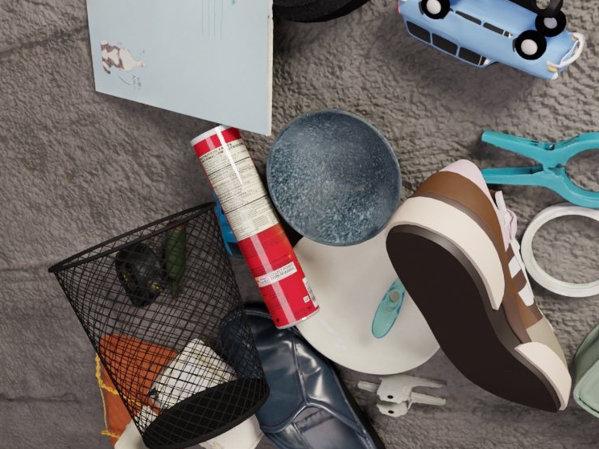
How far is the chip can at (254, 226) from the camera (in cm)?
76.8
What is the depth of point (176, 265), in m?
0.875
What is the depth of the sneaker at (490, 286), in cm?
69.1
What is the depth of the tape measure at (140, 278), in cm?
89.5
